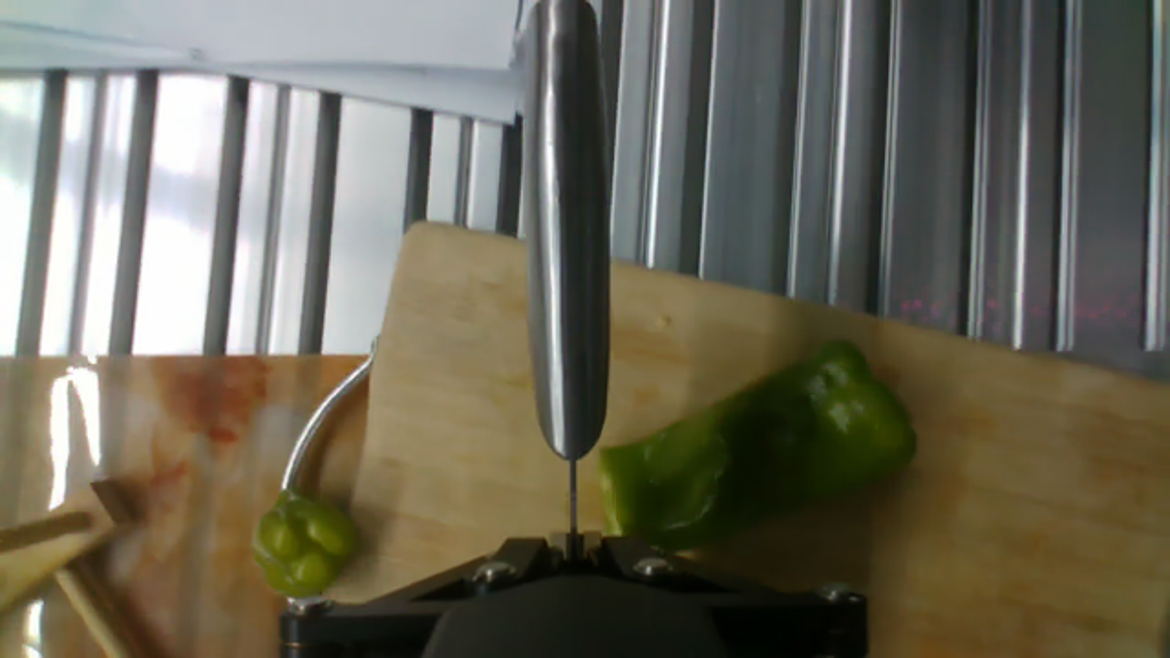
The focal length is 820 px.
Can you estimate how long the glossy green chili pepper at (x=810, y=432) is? 111 millimetres
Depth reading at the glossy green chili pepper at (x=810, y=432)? 295 millimetres
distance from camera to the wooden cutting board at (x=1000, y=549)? 329 millimetres
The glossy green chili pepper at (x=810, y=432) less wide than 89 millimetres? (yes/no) yes
